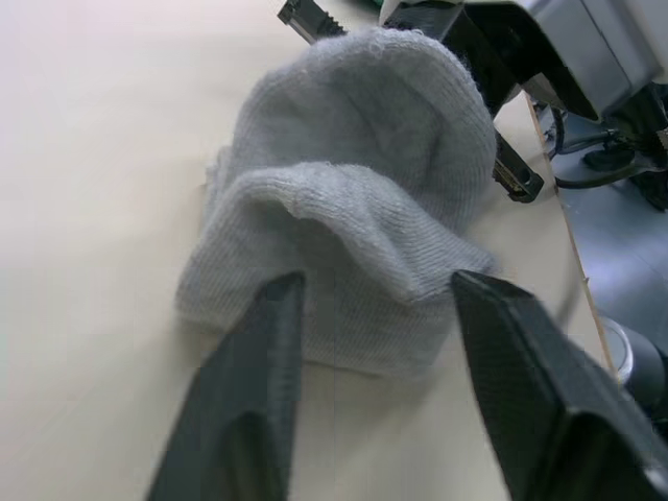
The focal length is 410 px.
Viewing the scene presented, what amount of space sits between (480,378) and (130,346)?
0.094 m

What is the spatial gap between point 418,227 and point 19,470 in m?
0.110

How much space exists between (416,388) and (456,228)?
0.054 meters

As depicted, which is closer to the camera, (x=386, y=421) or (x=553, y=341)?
(x=553, y=341)

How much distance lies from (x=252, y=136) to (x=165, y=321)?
6.2 centimetres

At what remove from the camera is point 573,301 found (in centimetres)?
19.4

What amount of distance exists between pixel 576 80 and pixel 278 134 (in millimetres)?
81

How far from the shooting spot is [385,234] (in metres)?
0.094

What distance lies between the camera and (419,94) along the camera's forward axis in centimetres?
10.9

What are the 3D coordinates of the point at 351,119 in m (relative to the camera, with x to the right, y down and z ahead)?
(0.005, -0.039, 0.121)

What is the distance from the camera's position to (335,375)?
13.0 centimetres

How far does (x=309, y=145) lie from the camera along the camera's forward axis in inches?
4.80

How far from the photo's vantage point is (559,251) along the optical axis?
0.214 metres

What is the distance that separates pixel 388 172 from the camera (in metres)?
0.124

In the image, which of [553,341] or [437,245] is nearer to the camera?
[553,341]

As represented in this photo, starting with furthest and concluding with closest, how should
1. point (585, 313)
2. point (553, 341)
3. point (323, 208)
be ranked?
point (585, 313) → point (323, 208) → point (553, 341)

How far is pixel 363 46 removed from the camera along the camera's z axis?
10.5 cm

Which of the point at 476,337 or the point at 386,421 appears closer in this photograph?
the point at 476,337

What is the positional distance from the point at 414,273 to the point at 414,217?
14 mm

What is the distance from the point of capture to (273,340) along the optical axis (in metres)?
0.067

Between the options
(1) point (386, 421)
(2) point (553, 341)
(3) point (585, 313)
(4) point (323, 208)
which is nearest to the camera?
(2) point (553, 341)

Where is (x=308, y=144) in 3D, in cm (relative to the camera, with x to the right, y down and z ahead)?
(-0.7, -3.1, 12.2)

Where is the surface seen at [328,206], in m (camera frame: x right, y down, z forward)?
(-0.001, -0.010, 0.092)
